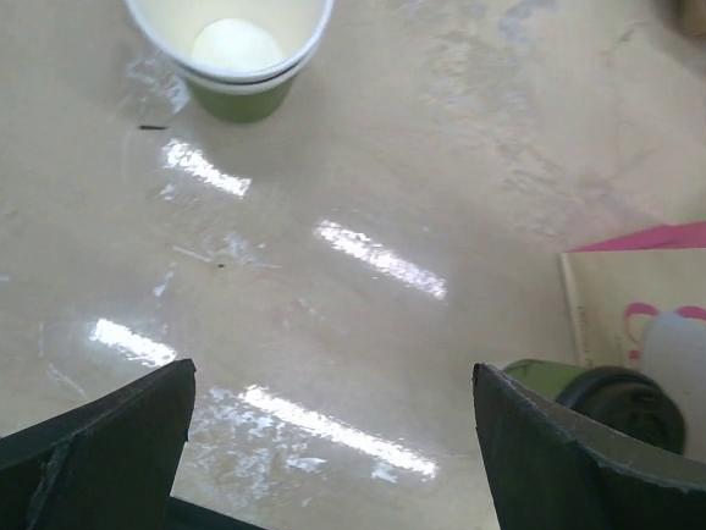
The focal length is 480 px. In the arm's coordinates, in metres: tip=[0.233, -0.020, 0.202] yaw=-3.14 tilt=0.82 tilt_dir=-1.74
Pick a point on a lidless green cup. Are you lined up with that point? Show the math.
Lidless green cup: at (231, 48)
Going straight down, the gripper lands at: (292, 318)
Offset right in the image ≈ -0.042 m
Offset up in the image ≈ 0.173 m
Image right, in the arm's axes = (cos(yaw), sin(yaw)) = (cos(-3.14), sin(-3.14)) = (-1.000, -0.002)
Image up, in the arm's axes = (-sin(yaw), cos(yaw)) = (0.002, -1.000)
Move = offset right × image right + offset up × image up = -0.042 × (-1.000, -0.002) + 0.173 × (0.002, -1.000) = (0.042, -0.173) m
Goal = tip + move = (0.233, -0.020) + (0.042, -0.173) = (0.275, -0.193) m
Distance to move = √(0.042² + (-0.173)²) = 0.178 m
Lined up (within 0.02 m)? 0.178 ≥ 0.02, so no
